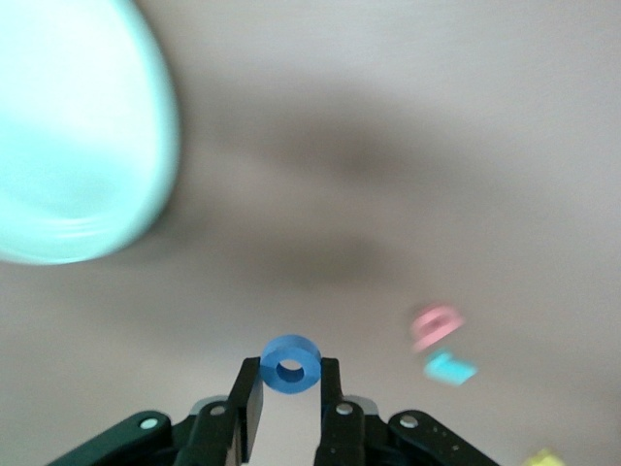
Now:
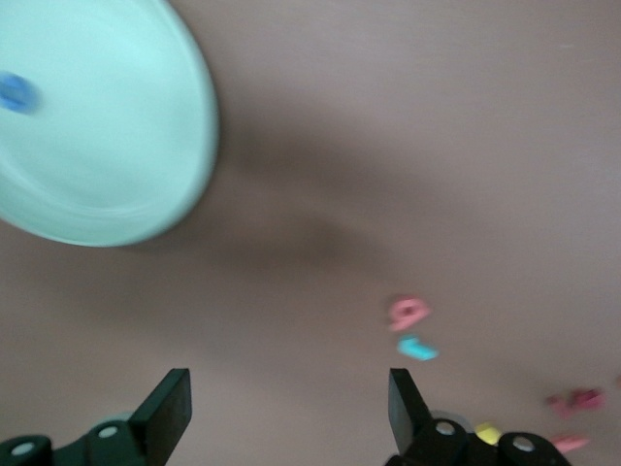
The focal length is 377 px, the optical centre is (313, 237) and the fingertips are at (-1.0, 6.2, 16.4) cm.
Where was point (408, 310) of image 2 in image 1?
[437, 321]
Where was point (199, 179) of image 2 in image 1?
[164, 173]
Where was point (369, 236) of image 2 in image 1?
[384, 234]
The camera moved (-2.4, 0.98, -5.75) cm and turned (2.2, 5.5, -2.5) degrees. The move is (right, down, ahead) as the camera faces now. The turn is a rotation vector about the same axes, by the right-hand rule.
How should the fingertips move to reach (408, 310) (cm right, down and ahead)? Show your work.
Match in image 1: (437, 321)
Lens distortion: small
Without the rotation = (437, 321) rotated by (-2.2, -5.5, 2.5) degrees = (395, 338)
Shift in y = 338 - 310 = 28 px
Pixels from centre = 338 - 237 = 101 px
Depth = (focal length * move down - pixels from centre * move ahead) / shift = (377 * 0.98 - 101 * (-5.75)) / 28 = (369.46 - (-580.75)) / 28 = 950.21 / 28 = 33.9 cm
Right of the camera = (x - centre x) * depth / focal length = (408 - 313) * 33.9 / 377 = 8.5 cm
Down from the camera = (y - centre y) * depth / focal length = (310 - 237) * 33.9 / 377 = 6.6 cm
From the fingertips = (right, down, depth) - fingertips = (8.5, 6.6, 33.9) - (-1.0, 6.2, 16.4) = (9.5, 0.4, 17.5) cm
If I closed now, would that point be between the fingertips? no
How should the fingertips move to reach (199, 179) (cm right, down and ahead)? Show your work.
Match in image 1: (164, 173)
Lens distortion: small
Without the rotation = (164, 173) rotated by (-2.2, -5.5, 2.5) degrees = (124, 178)
Shift in x = 124 - 199 = -75 px
Pixels from centre = 124 - 313 = -189 px
Depth = (focal length * move right - pixels from centre * move ahead) / shift = (377 * (-2.4) - (-189) * (-5.75)) / (-75) = (-904.8 - 1086.75) / (-75) = -1991.55 / (-75) = 26.6 cm
Right of the camera = (x - centre x) * depth / focal length = (199 - 313) * 26.6 / 377 = -8.0 cm
Down from the camera = (y - centre y) * depth / focal length = (179 - 237) * 26.6 / 377 = -4.1 cm
From the fingertips = (right, down, depth) - fingertips = (-8.0, -4.1, 26.6) - (-1.0, 6.2, 16.4) = (-7.0, -10.3, 10.2) cm
If I closed now, would that point be between the fingertips? no
